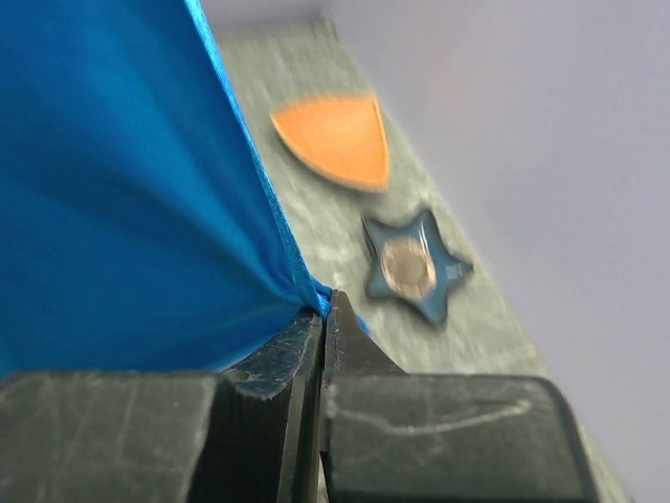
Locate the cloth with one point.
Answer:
[115, 210]

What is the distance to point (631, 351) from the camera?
61.2 cm

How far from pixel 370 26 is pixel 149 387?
90.0cm

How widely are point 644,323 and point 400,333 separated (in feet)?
1.145

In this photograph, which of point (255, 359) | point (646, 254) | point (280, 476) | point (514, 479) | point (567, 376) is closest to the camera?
point (514, 479)

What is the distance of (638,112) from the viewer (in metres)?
0.500

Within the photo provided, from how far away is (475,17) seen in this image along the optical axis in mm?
625

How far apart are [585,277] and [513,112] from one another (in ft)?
0.909

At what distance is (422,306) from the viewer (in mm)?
667

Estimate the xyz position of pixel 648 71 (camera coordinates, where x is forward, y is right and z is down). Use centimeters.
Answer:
(47.8, 35.9, -20.8)

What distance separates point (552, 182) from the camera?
622 mm

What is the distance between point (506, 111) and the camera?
0.641m

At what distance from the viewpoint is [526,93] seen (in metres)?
0.605

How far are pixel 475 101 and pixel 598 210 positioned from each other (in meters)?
0.257

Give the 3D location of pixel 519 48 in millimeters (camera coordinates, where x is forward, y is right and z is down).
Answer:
(588, 255, -289)

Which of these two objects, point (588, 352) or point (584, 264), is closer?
point (584, 264)

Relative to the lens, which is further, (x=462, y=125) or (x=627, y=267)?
(x=462, y=125)

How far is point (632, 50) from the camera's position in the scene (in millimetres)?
483
